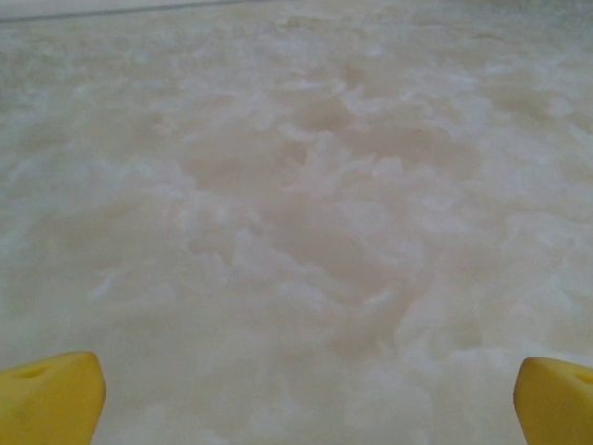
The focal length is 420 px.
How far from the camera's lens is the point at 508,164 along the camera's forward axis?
0.23 metres

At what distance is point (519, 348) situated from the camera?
157 millimetres

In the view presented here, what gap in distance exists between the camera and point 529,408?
0.09m

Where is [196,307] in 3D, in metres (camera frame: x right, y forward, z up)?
(-0.041, 0.173, -0.035)

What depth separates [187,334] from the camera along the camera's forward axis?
16.5 cm

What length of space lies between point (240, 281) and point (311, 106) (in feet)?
0.46

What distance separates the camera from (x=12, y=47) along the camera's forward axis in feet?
1.12

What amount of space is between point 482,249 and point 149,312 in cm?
14.9

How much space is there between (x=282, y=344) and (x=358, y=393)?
0.110ft

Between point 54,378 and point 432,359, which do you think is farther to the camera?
point 432,359

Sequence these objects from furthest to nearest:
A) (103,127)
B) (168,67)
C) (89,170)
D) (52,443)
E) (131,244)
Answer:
(168,67) > (103,127) > (89,170) > (131,244) > (52,443)

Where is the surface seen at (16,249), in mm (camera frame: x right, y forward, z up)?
(-132, 196, -13)

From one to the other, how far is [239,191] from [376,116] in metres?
0.10

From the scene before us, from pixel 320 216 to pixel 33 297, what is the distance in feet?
0.43

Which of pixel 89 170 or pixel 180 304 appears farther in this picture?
pixel 89 170

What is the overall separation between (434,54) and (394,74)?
0.05 meters

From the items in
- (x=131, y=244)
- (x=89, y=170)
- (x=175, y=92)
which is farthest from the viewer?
(x=175, y=92)

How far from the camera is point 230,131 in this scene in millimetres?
255

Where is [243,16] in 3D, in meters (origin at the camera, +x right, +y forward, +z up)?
(-0.048, 0.374, 0.185)

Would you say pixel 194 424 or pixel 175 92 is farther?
pixel 175 92

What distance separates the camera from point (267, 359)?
15.7cm

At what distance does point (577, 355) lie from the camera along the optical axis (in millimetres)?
154

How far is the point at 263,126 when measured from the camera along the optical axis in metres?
0.26
